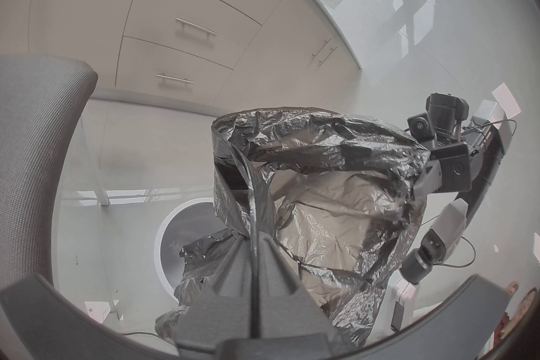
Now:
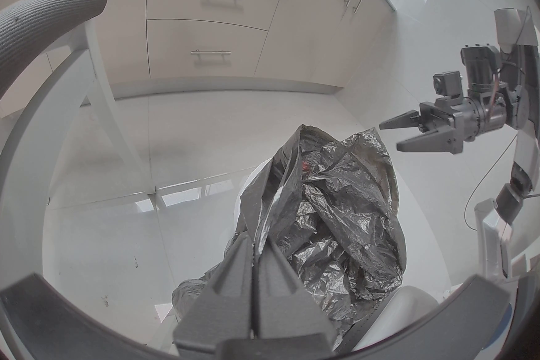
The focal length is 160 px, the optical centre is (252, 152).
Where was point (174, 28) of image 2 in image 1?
[146, 50]
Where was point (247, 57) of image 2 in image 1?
[208, 88]
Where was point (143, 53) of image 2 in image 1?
[113, 65]
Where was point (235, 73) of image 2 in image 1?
[195, 100]
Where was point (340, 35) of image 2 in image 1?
[301, 83]
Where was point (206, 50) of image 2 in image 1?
[171, 76]
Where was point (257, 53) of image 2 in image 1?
[218, 86]
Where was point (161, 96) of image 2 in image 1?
[122, 105]
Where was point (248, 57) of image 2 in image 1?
[209, 88]
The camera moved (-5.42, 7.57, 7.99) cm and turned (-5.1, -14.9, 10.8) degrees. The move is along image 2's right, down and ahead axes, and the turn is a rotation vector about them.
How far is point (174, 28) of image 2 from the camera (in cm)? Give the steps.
Same point in image 1: (146, 50)
Lens distortion: too large to triangulate
Depth by eye ≈ 41.7 cm
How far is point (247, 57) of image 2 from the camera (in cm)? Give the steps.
Same point in image 1: (208, 88)
Lens distortion: too large to triangulate
Depth by eye ≈ 62.2 cm
